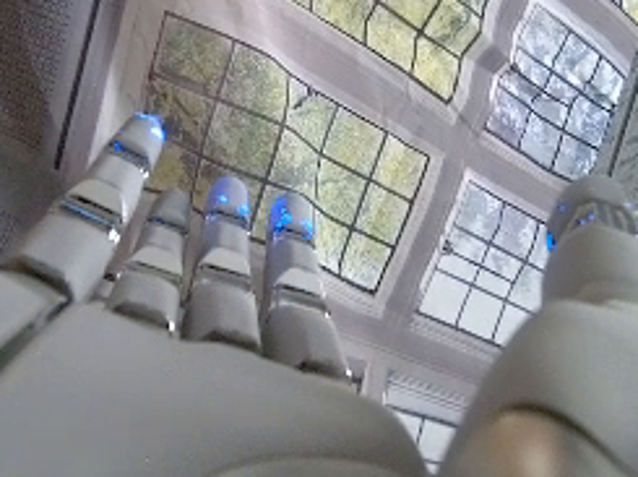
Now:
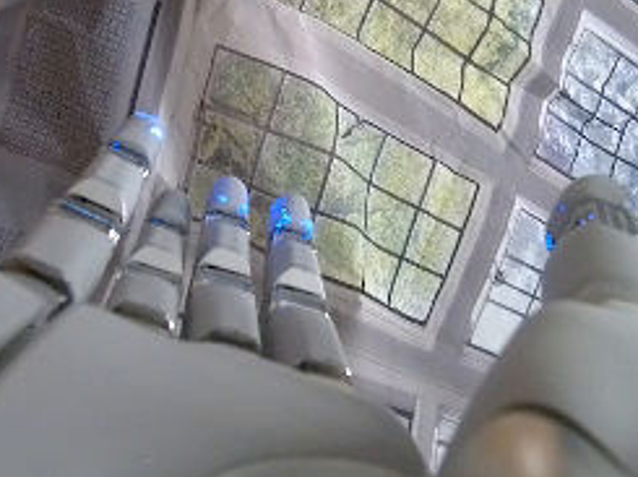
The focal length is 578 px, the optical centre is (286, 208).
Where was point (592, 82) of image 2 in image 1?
[542, 57]
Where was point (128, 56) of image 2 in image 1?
[75, 20]
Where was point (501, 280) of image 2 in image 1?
[449, 250]
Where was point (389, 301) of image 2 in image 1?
[339, 270]
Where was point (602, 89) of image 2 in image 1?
[552, 65]
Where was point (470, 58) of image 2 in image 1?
[423, 31]
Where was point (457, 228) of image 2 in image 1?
[407, 199]
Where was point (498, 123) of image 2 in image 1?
[449, 97]
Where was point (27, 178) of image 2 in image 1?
out of view
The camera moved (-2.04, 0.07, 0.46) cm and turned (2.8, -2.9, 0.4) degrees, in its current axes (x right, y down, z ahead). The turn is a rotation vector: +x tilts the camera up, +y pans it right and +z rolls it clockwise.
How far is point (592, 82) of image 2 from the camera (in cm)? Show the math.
Match in image 1: (542, 57)
Lens distortion: small, but non-square pixels can throw off triangulation
Depth by eye ~ 72.1 cm
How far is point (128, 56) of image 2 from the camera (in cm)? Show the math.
Match in image 1: (75, 20)
Lens distortion: small, but non-square pixels can throw off triangulation
Depth by eye ~ 55.6 cm
